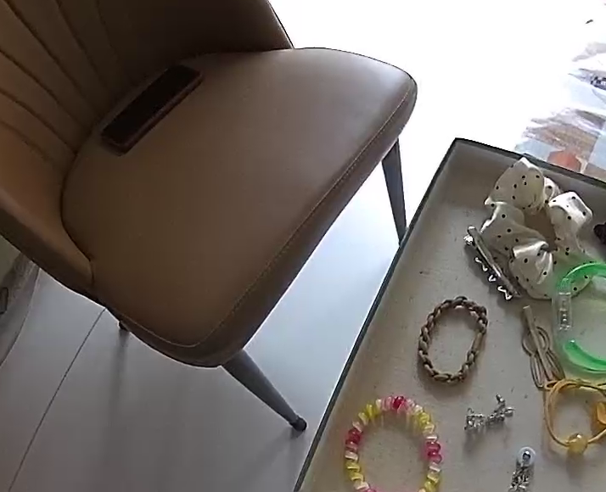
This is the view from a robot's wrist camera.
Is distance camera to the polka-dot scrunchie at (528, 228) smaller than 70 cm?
Yes
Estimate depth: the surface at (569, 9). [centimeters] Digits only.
142.2
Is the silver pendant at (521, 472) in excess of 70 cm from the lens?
No
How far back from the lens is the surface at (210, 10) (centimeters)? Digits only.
74.6
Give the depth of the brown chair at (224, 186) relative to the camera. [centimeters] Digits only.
63.3
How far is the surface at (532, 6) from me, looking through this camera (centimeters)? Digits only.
145.2
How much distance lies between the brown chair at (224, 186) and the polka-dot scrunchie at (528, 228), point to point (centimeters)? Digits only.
38.4
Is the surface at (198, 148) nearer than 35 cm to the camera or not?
No
